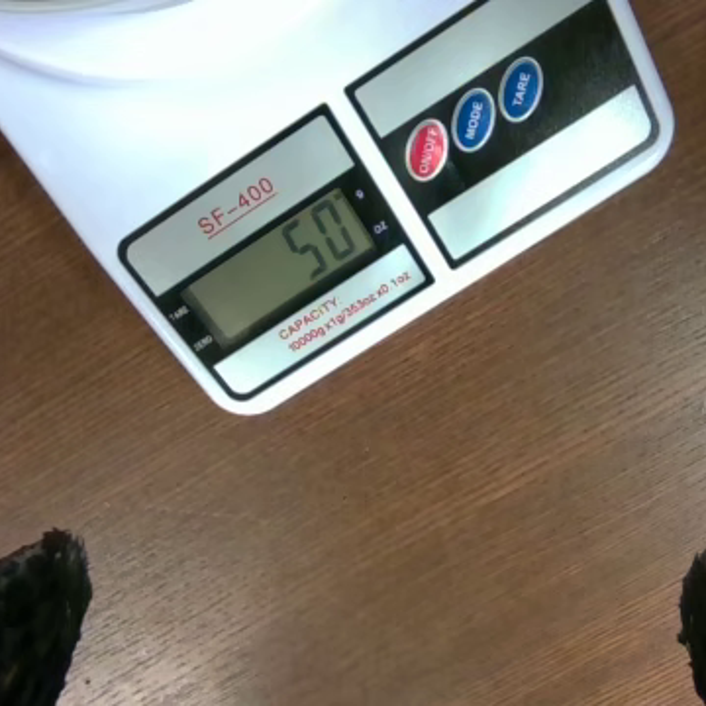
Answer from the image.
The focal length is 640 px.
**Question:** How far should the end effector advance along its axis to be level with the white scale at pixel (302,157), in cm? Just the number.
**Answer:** 10.1

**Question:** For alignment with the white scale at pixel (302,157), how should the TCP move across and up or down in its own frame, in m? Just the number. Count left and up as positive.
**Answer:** +0.024, +0.045

